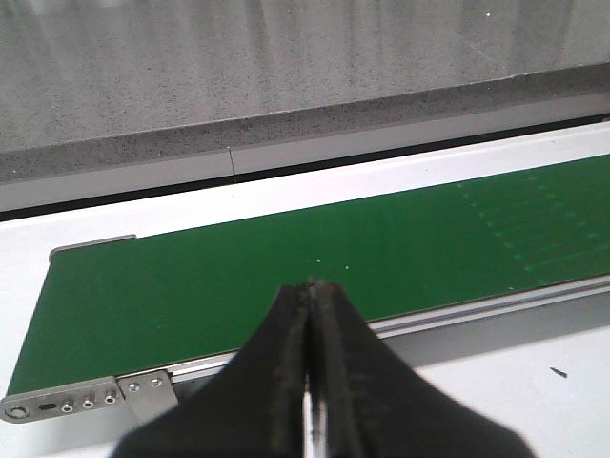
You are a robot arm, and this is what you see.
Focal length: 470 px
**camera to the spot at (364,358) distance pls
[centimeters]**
8.1 centimeters

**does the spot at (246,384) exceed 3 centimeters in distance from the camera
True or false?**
true

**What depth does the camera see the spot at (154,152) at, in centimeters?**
57.5 centimeters

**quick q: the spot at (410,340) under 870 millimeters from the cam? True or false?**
true

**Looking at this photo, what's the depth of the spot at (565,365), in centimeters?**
38.4 centimeters

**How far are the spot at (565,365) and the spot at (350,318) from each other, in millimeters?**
367 millimeters

